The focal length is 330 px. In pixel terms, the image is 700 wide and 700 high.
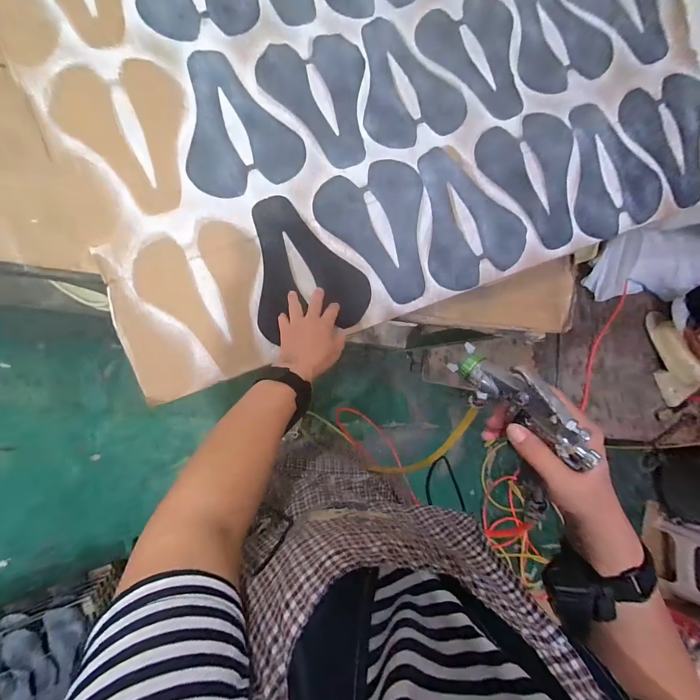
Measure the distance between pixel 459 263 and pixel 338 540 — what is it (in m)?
0.50

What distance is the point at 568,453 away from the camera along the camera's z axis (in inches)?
10.59

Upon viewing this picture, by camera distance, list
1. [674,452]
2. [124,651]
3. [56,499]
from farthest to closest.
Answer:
[674,452], [56,499], [124,651]

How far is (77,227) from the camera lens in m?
0.50

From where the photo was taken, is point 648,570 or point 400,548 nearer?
point 400,548

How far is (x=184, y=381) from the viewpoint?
0.53 meters

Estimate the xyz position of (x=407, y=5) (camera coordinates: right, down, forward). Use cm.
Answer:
(10.9, -65.3, 63.1)

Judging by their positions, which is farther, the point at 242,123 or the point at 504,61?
the point at 504,61

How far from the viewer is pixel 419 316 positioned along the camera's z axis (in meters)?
0.63

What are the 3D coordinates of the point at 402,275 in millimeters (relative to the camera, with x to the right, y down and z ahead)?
(90, -129, 578)

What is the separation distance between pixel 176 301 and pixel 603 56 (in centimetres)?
91.3

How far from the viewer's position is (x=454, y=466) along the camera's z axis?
1.41 meters

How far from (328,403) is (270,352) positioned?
0.79 m

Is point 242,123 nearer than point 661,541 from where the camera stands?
Yes

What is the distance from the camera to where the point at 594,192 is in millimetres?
633

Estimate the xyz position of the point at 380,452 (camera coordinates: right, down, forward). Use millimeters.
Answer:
(123, 415, 1352)

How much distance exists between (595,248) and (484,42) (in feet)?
3.23

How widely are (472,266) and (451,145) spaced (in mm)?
218

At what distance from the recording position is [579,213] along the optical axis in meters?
0.63

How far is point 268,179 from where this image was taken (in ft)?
1.82

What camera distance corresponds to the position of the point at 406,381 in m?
1.38

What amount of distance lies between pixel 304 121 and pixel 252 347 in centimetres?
40.1

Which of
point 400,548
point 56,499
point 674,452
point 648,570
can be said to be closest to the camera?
point 400,548
